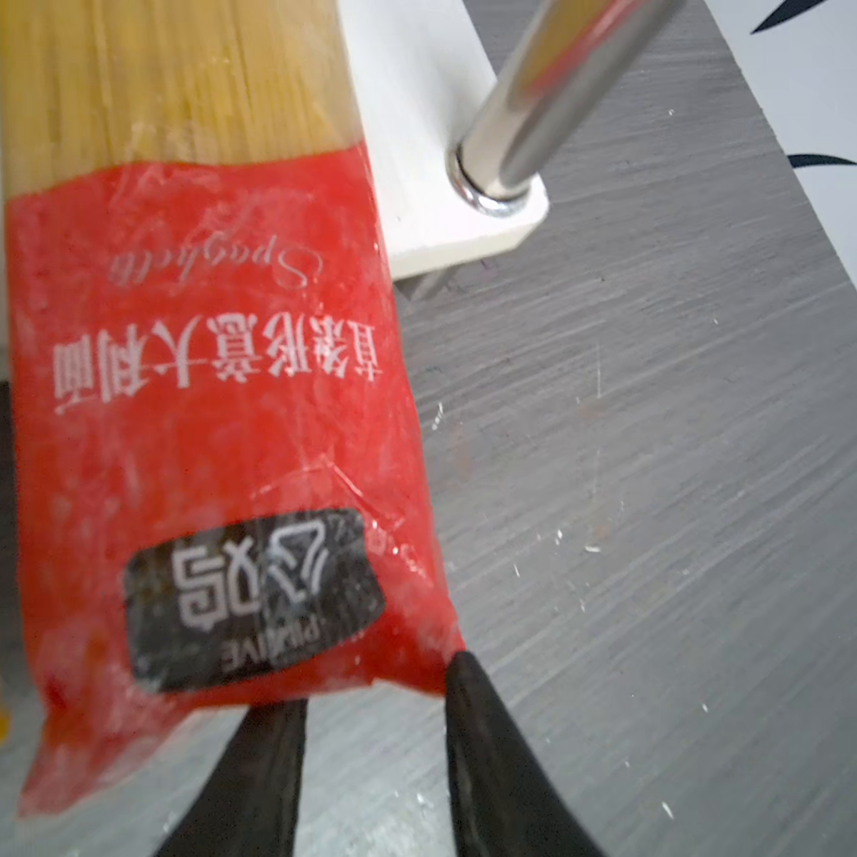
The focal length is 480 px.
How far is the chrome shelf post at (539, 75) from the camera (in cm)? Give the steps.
Real size ~ 2.5 cm
Edge pixels: (511, 53), (587, 113)
Size in the image = sqrt((587 - 511)**2 + (113 - 53)**2) = 97 px
Distance from the camera = focal length * real size / size in the image = 480 * 2.5 / 97 = 12.4 cm
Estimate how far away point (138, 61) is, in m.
0.101
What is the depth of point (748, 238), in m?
0.306
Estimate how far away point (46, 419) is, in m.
0.078
